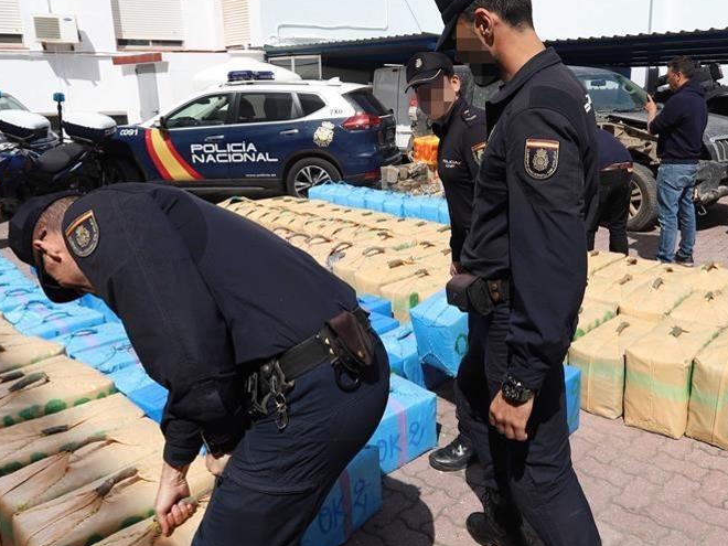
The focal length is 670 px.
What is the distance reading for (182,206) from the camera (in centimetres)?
166

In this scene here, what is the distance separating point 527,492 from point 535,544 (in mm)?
759

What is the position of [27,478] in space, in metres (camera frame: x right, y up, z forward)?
(-1.16, -0.71, 2.48)

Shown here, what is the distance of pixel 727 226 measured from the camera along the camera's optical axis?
803cm

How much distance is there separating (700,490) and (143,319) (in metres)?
2.57

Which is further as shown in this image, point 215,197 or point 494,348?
point 215,197

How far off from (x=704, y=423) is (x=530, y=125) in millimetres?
2257

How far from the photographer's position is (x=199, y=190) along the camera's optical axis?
1011cm

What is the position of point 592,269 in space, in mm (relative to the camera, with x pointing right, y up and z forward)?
(1563, 23, 4444)

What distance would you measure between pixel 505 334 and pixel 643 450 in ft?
5.48

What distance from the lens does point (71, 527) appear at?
2171 mm

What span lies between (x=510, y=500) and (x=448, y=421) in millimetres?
1236

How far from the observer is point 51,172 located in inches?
321

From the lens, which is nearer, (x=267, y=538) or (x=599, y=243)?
(x=267, y=538)

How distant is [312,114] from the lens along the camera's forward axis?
9.67 metres

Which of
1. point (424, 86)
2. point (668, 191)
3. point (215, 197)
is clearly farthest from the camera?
point (215, 197)

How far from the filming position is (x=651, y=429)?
3.37 m

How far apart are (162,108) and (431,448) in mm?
16288

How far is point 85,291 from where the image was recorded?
176 centimetres

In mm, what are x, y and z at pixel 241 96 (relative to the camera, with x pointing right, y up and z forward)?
(-1701, 2495, 9925)

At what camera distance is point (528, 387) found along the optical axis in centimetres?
178

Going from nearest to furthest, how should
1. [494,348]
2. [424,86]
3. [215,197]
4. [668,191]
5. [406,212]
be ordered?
[494,348]
[424,86]
[668,191]
[406,212]
[215,197]

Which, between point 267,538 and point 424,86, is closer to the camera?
point 267,538
